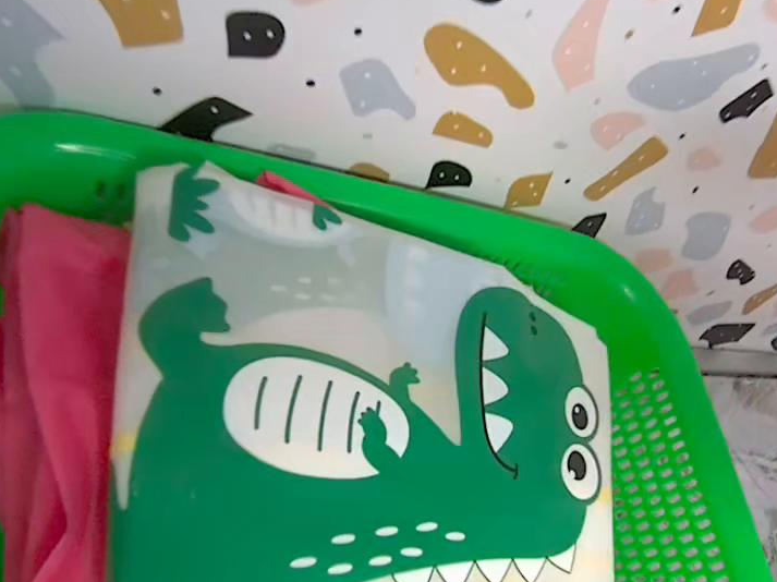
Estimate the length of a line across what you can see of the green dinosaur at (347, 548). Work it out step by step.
Actual span ≈ 17.1 cm
Endpoints: (112, 540), (571, 556)
Span in the image = sqrt((571 - 112)^2 + (556 - 540)^2) = 459 px
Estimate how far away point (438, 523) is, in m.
0.270
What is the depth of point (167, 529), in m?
0.222
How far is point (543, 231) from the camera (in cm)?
38.8
